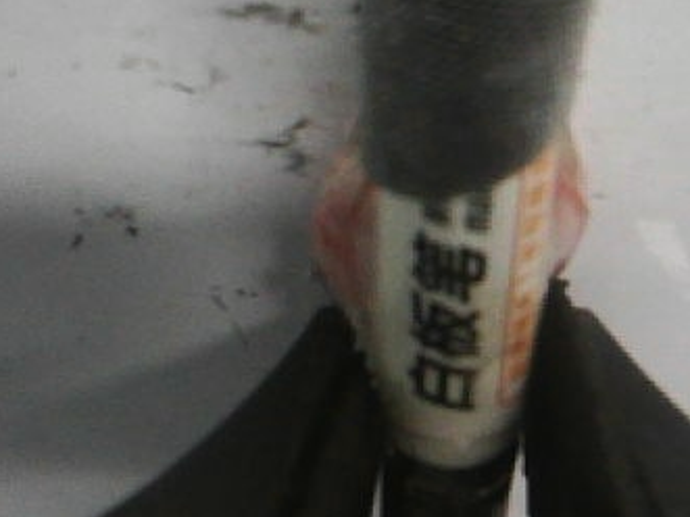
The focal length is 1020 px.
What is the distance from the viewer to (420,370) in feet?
0.342

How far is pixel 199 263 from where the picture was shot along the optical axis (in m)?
0.129

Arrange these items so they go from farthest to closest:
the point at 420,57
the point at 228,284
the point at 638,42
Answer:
the point at 228,284, the point at 638,42, the point at 420,57

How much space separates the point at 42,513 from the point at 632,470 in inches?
4.07

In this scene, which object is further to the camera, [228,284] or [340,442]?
[228,284]

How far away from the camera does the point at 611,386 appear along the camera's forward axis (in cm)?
9.7

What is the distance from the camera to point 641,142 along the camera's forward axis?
0.116 metres

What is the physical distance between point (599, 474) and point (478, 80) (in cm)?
3.5

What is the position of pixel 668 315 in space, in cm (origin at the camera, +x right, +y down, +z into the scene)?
(4.2, 0.8, 13.2)

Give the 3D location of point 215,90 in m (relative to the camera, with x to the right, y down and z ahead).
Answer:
(-0.014, -0.019, 0.114)

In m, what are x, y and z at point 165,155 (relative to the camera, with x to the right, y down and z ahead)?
(-0.021, -0.012, 0.121)

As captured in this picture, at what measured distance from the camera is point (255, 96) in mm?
114

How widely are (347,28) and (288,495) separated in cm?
5.0

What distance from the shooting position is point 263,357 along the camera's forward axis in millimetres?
136

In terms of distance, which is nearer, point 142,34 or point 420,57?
point 420,57

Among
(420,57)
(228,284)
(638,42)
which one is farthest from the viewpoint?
(228,284)

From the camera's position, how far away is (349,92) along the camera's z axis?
0.367 feet

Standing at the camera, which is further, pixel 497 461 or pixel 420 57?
pixel 497 461

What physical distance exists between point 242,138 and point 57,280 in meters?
0.033

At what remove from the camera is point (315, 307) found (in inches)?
5.14

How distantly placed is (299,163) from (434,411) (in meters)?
0.032

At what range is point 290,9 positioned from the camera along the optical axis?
10.7cm

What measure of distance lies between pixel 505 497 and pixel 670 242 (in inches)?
1.46
